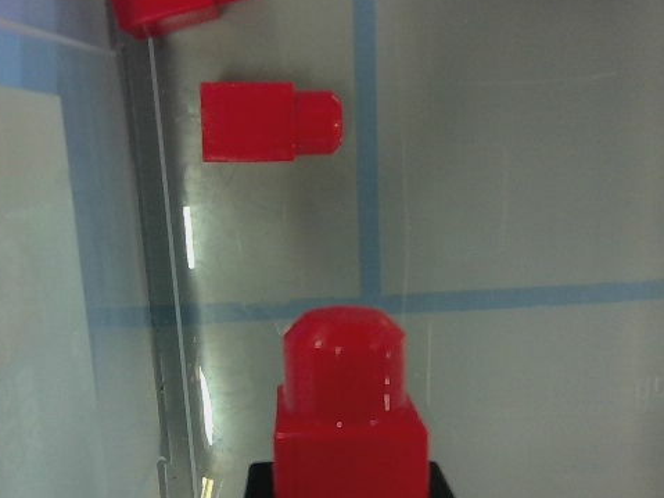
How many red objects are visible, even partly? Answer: Three red objects
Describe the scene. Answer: A wrist camera looks down at a grey surface crossed by blue lines, with a clear wall along the left side. A red block with a rounded knob is at the bottom near the gripper, and another lies on its side farther up. Part of another red object shows at the top left.
Quick check: how far is the spot at pixel x=441, y=65 from the red block at x=348, y=462? Answer: 8.4 in
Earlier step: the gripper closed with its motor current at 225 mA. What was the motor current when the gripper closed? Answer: The motor current was 225 mA when the gripper closed.
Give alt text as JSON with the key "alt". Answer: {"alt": "Red blocks with rounded knobs on a grey surface marked with blue lines, seen from a robot's wrist camera"}
how far away is the spot at pixel x=241, y=186 from the camera in this shot Answer: 11.5 in
